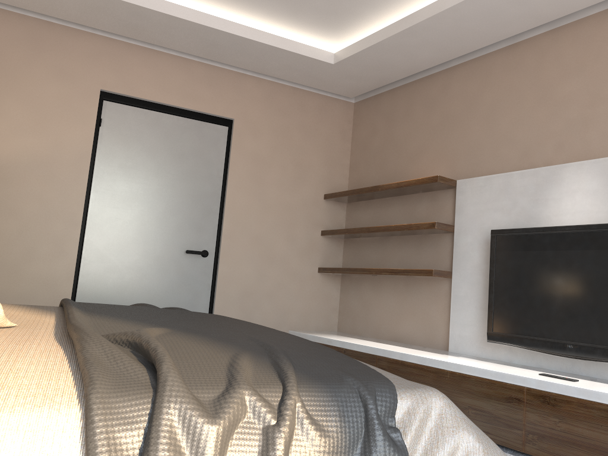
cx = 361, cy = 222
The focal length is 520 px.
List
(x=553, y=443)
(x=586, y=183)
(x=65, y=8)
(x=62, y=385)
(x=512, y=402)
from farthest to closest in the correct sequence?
(x=65, y=8), (x=586, y=183), (x=512, y=402), (x=553, y=443), (x=62, y=385)

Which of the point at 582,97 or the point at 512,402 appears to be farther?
the point at 582,97

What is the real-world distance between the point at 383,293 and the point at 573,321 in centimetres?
174

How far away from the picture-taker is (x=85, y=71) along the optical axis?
12.5 feet

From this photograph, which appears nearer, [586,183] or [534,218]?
[586,183]

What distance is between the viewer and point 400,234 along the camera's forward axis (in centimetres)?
405

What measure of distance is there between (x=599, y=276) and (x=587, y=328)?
0.28m

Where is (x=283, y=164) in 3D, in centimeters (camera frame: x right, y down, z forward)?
(-67, -51, 450)

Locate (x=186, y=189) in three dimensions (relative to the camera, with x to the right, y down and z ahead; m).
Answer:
(-1.39, -0.27, 4.14)

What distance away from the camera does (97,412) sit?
752 millimetres

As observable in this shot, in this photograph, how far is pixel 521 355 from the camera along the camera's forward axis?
3142 mm

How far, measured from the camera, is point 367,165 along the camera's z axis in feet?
15.1

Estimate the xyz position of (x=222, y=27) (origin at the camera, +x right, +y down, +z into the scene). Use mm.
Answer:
(-977, -1373, 3675)

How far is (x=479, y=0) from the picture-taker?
3.08 meters

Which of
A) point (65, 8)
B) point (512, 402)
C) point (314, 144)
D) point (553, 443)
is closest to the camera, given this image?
point (553, 443)

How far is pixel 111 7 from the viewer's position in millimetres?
3461

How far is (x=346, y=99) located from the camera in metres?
4.86

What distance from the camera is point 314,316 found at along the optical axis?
4530 mm

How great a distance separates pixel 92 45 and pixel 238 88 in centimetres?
110

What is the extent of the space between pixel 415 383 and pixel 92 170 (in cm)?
346

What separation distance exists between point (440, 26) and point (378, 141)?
1327mm

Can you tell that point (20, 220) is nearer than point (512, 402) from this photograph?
No

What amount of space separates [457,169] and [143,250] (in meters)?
2.43
